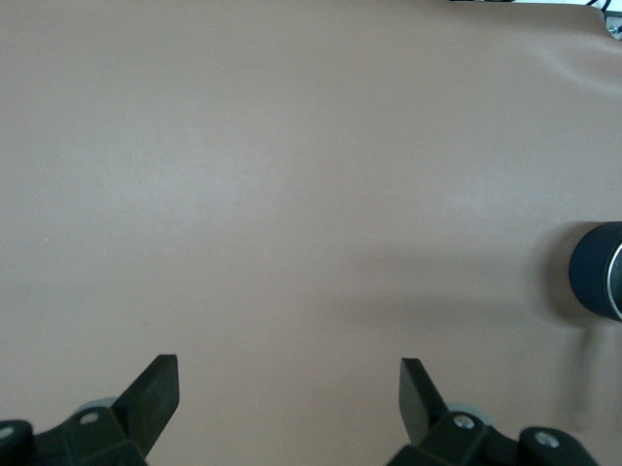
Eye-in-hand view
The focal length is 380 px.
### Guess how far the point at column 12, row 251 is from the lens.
Around 58.9 cm.

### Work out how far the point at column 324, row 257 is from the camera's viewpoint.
Around 60.5 cm.

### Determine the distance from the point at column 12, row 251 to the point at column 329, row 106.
Around 55.2 cm.

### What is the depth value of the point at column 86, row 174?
Around 58.8 cm.

